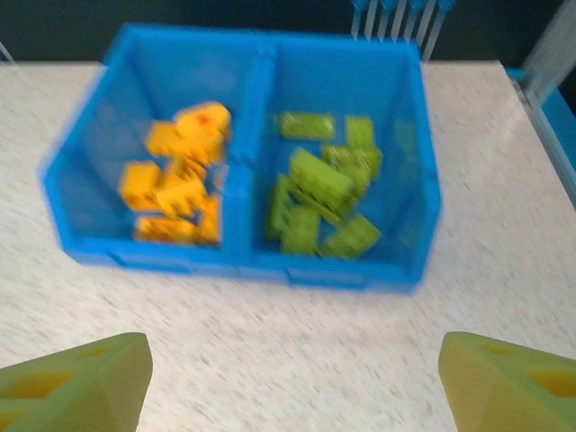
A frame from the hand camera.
If the picture were gradually cropped from its right side, which of the lime-green lego at pixel 297,125 or the orange lego at pixel 150,229 would survive longer? the orange lego
If the gripper drifted off the orange lego at pixel 150,229 and ended up over the lime-green lego at pixel 297,125, which way did it drift, right or left? right
